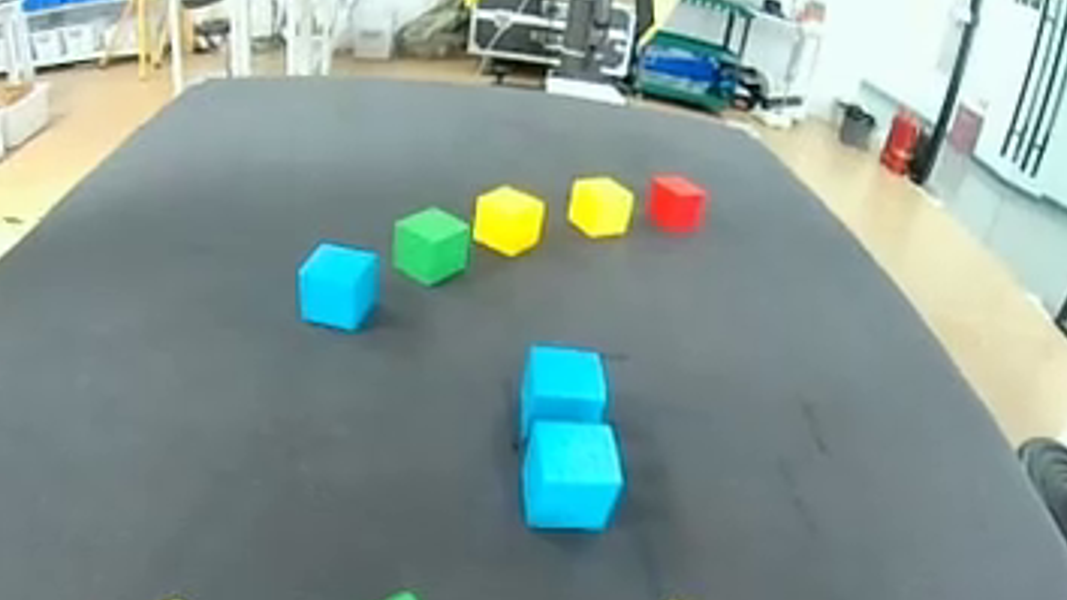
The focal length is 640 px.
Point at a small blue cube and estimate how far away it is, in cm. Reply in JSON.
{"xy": [339, 275], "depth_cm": 30.2}
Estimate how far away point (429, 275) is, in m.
0.349
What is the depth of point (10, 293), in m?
0.320
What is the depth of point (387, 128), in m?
0.542
